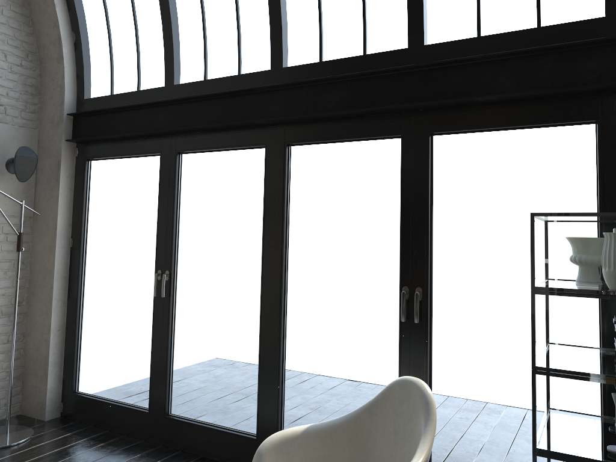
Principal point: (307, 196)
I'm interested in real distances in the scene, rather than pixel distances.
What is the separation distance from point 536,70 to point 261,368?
2540 mm

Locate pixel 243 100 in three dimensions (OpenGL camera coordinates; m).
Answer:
(-0.46, 0.70, -3.85)

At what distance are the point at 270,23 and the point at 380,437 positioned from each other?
9.05 ft

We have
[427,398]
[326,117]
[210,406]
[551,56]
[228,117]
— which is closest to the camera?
[427,398]

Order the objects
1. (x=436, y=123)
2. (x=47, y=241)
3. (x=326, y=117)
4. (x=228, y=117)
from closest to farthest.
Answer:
(x=436, y=123) < (x=326, y=117) < (x=228, y=117) < (x=47, y=241)

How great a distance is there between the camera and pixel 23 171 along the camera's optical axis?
446cm

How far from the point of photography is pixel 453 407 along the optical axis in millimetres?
5131

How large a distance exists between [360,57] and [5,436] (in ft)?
12.7

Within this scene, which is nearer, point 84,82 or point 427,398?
point 427,398

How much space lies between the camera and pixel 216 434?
378 cm

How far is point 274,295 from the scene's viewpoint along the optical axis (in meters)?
3.64

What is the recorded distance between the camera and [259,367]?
3654 millimetres

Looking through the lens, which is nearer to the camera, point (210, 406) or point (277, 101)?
point (277, 101)

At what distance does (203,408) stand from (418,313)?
2.74m

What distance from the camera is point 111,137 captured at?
14.6ft

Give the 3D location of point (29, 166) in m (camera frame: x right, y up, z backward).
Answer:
(-2.33, 0.25, -4.46)

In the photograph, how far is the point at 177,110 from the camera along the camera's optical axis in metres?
4.16

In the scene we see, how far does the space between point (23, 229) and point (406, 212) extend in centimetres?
344

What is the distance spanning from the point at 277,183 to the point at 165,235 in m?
1.09

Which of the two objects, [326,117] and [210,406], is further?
[210,406]

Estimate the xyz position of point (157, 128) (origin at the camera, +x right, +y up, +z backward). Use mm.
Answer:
(-1204, 543, -4253)

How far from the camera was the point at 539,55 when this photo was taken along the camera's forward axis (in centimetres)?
290

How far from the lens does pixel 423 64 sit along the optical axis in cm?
315
